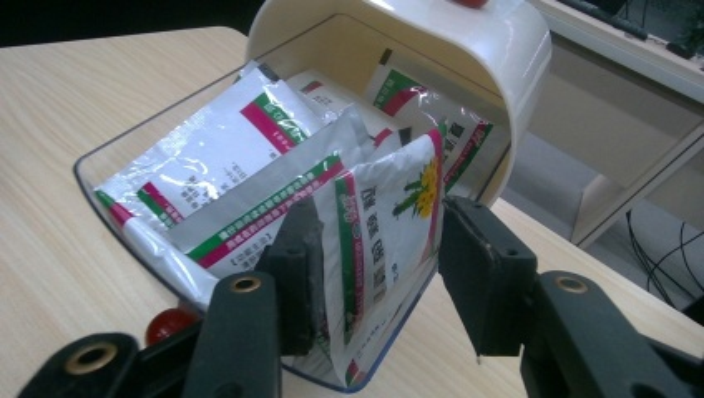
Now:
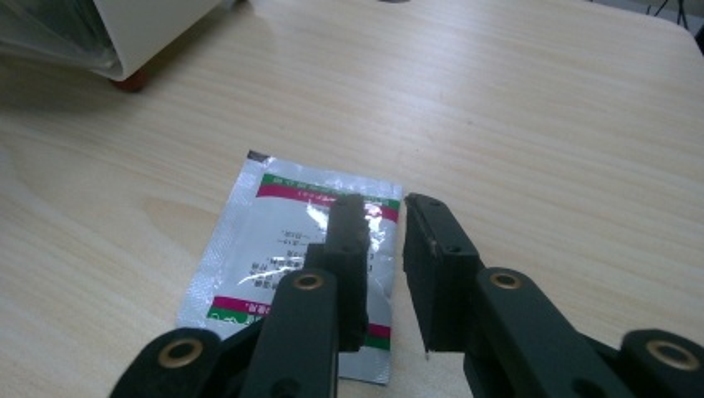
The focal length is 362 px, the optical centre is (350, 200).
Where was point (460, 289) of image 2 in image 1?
on the gripper
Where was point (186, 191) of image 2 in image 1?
out of view
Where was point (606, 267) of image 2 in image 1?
out of view
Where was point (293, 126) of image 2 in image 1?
out of view
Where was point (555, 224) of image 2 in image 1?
out of view
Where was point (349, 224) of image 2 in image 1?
on the gripper
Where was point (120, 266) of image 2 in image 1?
out of view
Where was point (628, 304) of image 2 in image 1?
out of view
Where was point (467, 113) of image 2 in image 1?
out of view
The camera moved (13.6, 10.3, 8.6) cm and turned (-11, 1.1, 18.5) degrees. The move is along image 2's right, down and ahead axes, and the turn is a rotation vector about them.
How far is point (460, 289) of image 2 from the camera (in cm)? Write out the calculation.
Same point in image 1: it moves with the camera, so can't triangulate
Estimated depth ≈ 7.6 cm
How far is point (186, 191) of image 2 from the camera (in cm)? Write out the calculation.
Same point in image 1: out of view, so can't triangulate
Estimated depth ≈ 15.2 cm
